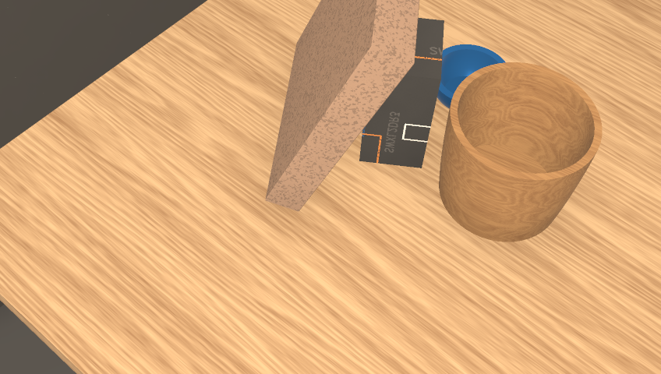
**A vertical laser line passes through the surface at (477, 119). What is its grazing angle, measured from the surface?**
4°

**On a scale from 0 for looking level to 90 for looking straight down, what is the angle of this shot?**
56°

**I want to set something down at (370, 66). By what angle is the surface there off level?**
90°

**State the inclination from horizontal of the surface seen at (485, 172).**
90°

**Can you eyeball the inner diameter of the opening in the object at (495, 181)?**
8.1 centimeters

